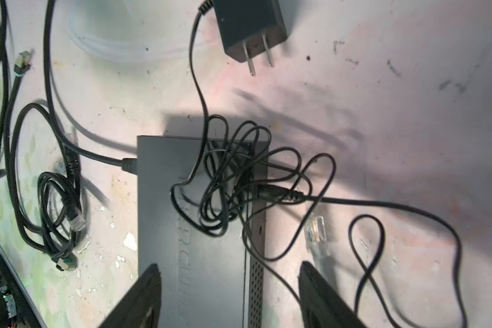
Where's the plug at (130, 164) relative to the claw, left or right?
Answer: left
How far forward must the end effector still travel before its fingertips come level with the plug at (130, 164)?
Answer: ~107 mm
